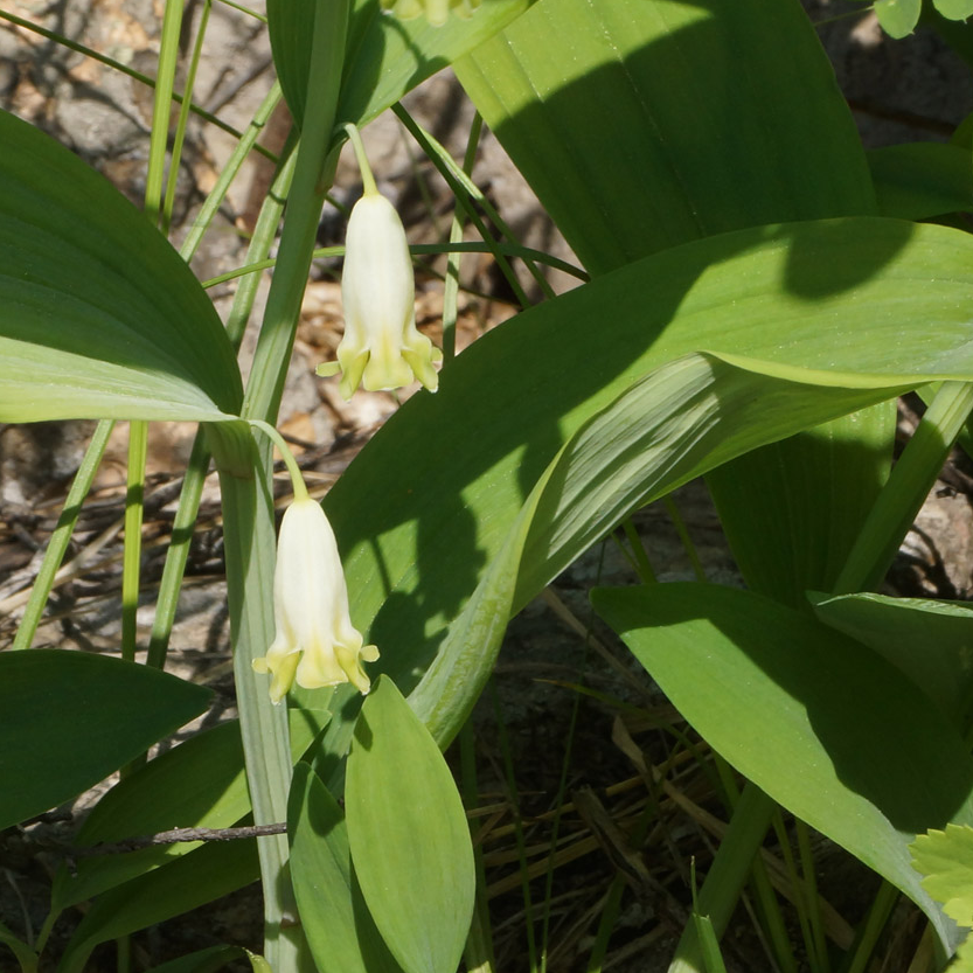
Sanity check: how long is the hanging flower bud at pixel [380, 307] really?
Answer:
I make the hanging flower bud at pixel [380, 307] about 2.2 cm.
How long is the flower with green tips at pixel [312, 610] please?
Answer:
That's around 2.3 cm.
